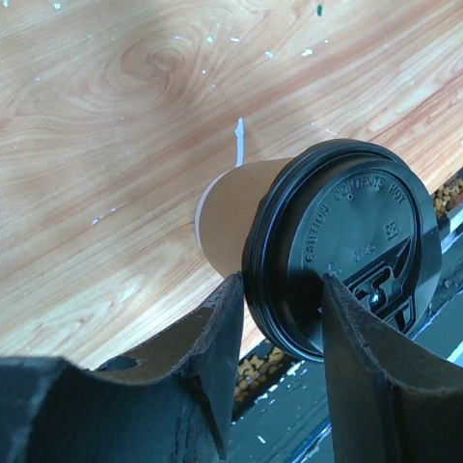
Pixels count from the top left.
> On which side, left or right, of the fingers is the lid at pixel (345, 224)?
right
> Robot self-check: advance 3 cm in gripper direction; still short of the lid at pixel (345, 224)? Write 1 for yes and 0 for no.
0
